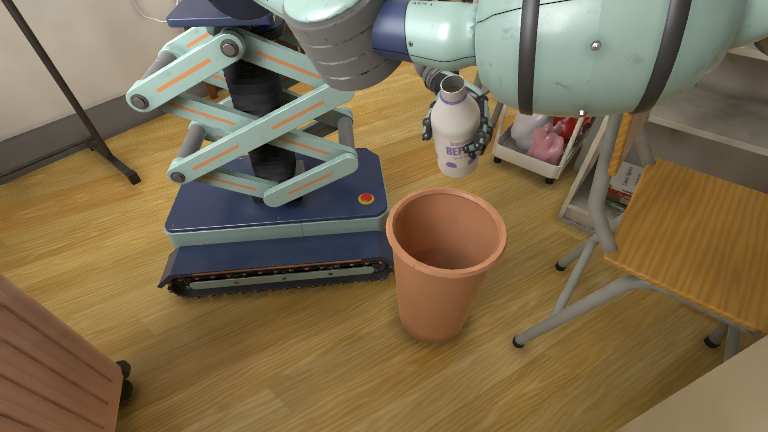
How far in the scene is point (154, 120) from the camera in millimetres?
1768

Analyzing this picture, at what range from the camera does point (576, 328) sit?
39.30 inches

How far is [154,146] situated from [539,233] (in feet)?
5.351

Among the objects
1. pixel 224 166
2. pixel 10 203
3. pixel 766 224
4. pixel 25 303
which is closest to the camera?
pixel 25 303

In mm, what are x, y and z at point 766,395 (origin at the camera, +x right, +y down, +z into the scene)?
(414, 194, 395)

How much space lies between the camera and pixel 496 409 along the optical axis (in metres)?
0.856

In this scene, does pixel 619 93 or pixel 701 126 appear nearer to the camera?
pixel 619 93

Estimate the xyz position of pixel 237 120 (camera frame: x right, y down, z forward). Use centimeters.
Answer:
(-33.8, -22.0, 84.1)

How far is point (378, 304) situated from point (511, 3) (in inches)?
36.38

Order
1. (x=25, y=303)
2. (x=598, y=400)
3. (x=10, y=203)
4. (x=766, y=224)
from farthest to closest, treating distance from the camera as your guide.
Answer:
(x=10, y=203)
(x=598, y=400)
(x=766, y=224)
(x=25, y=303)

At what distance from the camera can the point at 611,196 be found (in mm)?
1171

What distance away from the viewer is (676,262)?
0.613 metres

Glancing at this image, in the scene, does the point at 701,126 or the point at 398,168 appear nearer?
the point at 701,126

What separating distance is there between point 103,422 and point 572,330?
3.617ft

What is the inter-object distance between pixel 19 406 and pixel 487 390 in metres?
0.876

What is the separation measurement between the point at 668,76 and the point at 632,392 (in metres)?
0.952

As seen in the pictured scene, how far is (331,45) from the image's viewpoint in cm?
30.0

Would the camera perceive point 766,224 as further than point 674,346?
No

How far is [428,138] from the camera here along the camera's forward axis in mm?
587

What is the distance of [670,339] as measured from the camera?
975 millimetres

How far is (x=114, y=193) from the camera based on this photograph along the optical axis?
139.7 centimetres

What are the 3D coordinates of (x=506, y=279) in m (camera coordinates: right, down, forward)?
(0.373, 0.193, 1.112)

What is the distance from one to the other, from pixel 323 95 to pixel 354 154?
0.628ft
